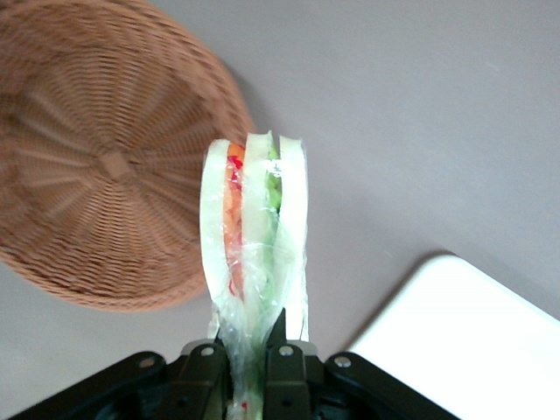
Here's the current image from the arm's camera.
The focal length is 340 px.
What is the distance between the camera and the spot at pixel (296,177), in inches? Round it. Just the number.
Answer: 6
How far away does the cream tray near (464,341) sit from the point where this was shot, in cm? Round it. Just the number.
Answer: 41
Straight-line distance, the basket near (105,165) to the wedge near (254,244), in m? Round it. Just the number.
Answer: 0.27
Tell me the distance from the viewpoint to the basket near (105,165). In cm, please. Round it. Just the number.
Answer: 35
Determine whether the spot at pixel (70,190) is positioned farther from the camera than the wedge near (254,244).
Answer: yes
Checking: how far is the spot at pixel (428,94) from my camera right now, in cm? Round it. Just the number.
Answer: 32
